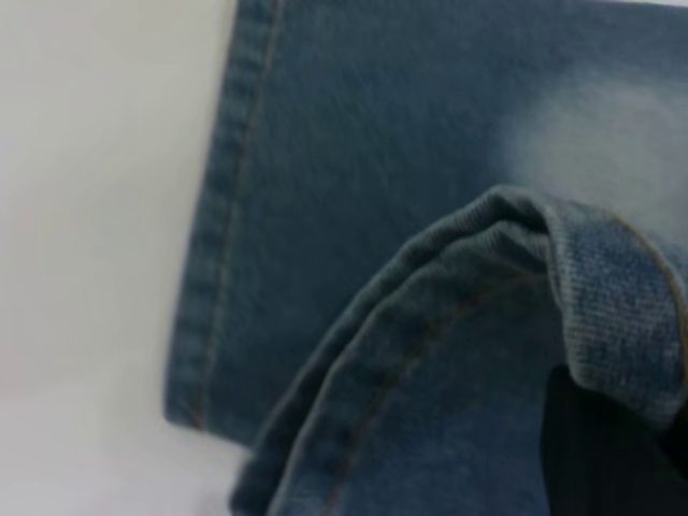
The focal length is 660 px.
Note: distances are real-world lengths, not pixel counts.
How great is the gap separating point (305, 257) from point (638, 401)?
14.3 centimetres

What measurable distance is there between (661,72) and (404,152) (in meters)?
0.096

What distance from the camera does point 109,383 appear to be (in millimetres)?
232

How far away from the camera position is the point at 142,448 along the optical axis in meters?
0.225

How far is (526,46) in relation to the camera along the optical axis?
0.804 feet

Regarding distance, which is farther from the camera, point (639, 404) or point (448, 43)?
point (448, 43)

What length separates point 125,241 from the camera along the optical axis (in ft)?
0.807

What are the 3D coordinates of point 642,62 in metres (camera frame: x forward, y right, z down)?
(0.239, 0.105, -0.073)

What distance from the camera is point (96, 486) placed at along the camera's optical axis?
22.2 centimetres

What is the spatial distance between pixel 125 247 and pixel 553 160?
0.158 m

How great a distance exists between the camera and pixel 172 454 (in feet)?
0.733

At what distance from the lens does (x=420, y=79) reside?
0.810 ft

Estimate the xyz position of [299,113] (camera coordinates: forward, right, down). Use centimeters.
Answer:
(24.8, -1.9, -5.7)

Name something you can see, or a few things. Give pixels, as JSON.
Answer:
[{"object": "hem", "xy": [469, 271]}]

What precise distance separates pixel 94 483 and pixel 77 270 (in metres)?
0.076

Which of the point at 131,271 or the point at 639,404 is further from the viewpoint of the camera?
the point at 131,271

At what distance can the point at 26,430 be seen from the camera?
9.01 inches
